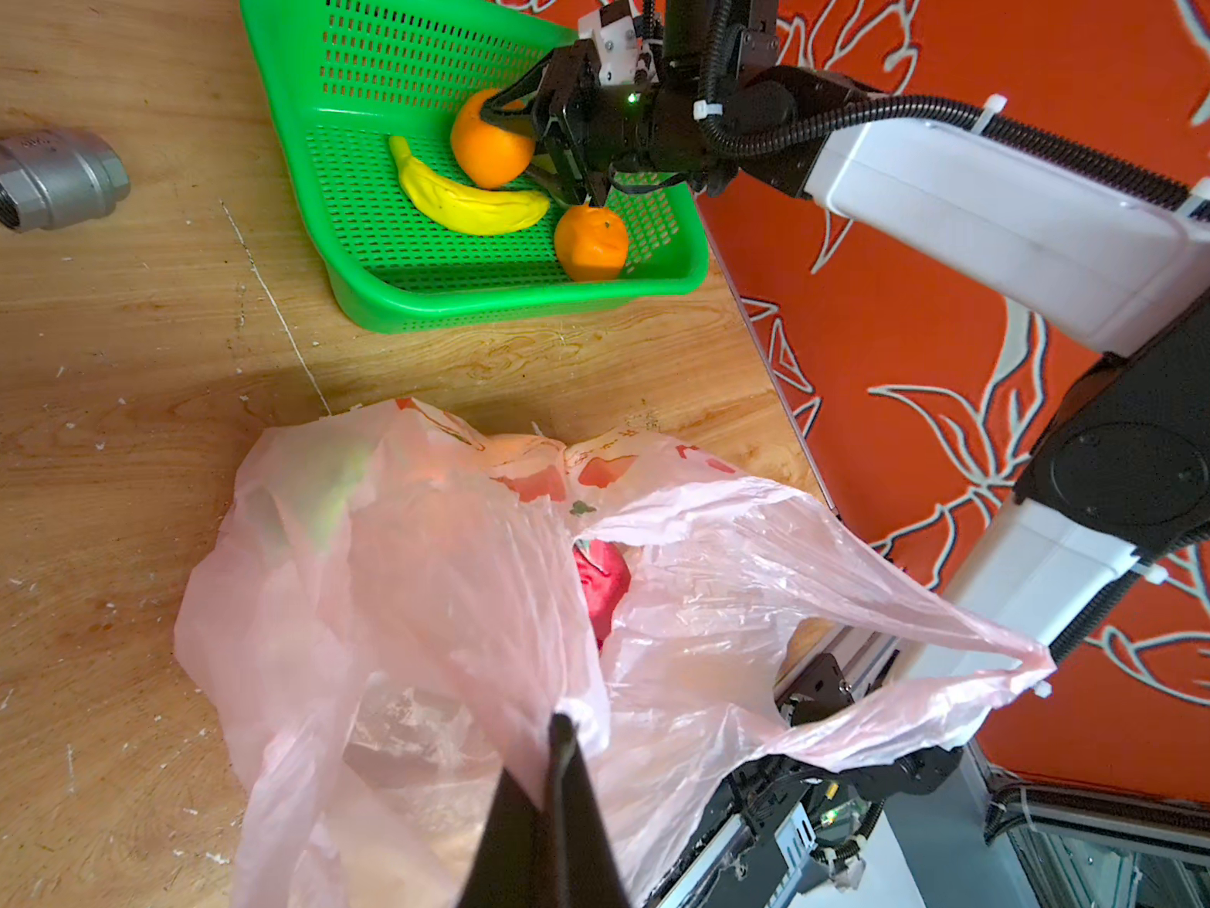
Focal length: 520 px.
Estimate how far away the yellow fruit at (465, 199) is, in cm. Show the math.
Physical size ≈ 13.1 cm
Endpoints: (397, 172), (532, 225)
Size in the image = √((532 − 397)² + (225 − 172)²) = 145 px
Distance = focal length × physical size / size in the image = 520 × 13.1 / 145 = 47.0 cm
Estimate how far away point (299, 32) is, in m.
0.39
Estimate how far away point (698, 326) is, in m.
0.64
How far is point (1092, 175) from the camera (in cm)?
24.5
